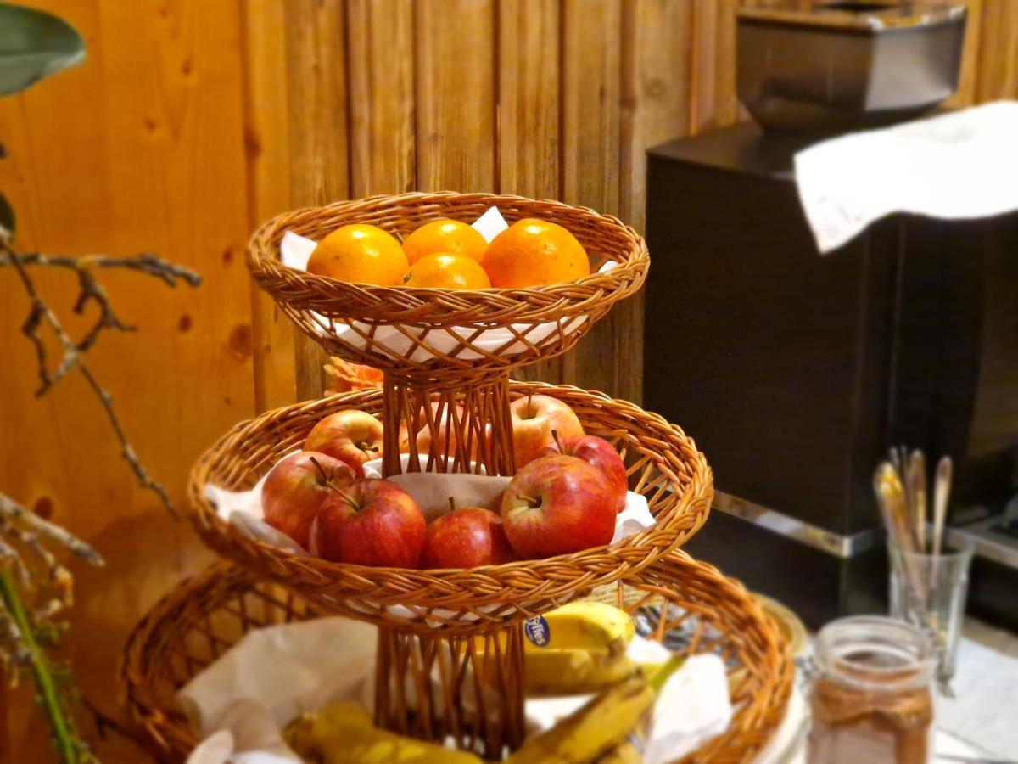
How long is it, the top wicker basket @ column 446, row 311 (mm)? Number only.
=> 227
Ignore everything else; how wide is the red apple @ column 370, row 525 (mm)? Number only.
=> 68
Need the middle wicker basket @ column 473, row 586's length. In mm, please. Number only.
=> 303
